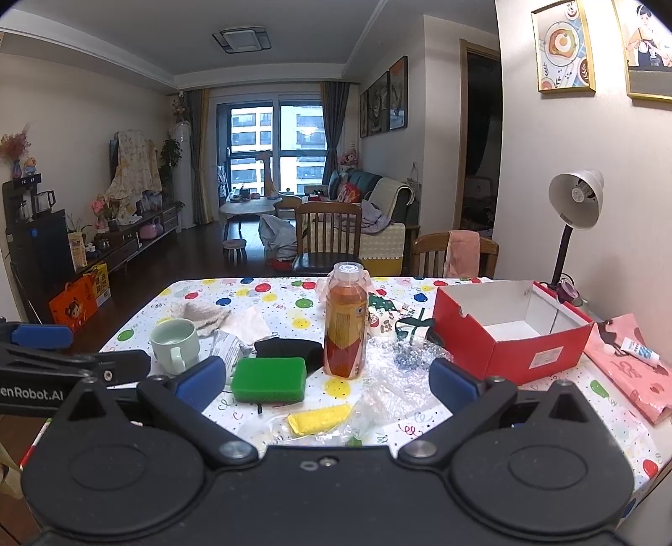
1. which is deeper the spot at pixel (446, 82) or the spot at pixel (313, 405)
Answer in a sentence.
Comparing the spot at pixel (446, 82) with the spot at pixel (313, 405), the object at greater depth is the spot at pixel (446, 82).
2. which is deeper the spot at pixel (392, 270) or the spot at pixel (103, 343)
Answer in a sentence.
Comparing the spot at pixel (392, 270) with the spot at pixel (103, 343), the object at greater depth is the spot at pixel (392, 270).
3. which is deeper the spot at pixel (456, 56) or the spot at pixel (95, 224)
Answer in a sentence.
Comparing the spot at pixel (456, 56) with the spot at pixel (95, 224), the object at greater depth is the spot at pixel (95, 224).
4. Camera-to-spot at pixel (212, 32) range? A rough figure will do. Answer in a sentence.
From the viewpoint of this photo, the spot at pixel (212, 32) is 2.3m away.
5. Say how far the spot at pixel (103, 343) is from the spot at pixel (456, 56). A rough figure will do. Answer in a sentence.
The spot at pixel (103, 343) and the spot at pixel (456, 56) are 3.3m apart.
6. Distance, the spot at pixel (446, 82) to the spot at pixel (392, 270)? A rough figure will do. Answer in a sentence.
As the crow flies, the spot at pixel (446, 82) to the spot at pixel (392, 270) is 1.5m.
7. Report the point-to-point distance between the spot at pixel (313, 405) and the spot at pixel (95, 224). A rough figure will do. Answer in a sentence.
The spot at pixel (95, 224) lies at a distance from the spot at pixel (313, 405) of about 3.3m.
